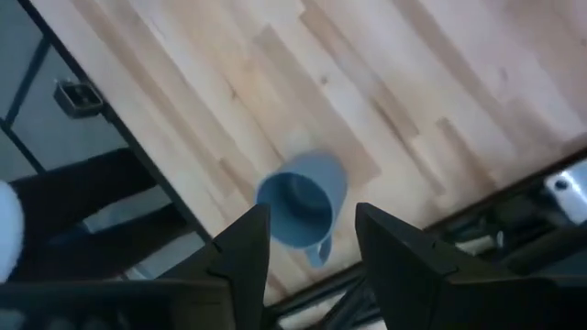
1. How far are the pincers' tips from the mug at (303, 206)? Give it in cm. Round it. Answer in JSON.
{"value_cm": 28}
